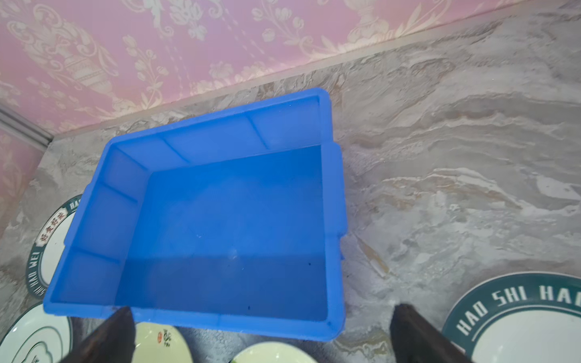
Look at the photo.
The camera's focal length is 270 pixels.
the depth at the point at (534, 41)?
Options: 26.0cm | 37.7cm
37.7cm
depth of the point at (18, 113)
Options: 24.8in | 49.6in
24.8in
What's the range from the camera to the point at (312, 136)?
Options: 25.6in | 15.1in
15.1in
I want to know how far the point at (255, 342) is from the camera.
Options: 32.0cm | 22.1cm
32.0cm
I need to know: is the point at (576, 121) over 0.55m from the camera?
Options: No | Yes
No
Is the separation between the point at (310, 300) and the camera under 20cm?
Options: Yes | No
No
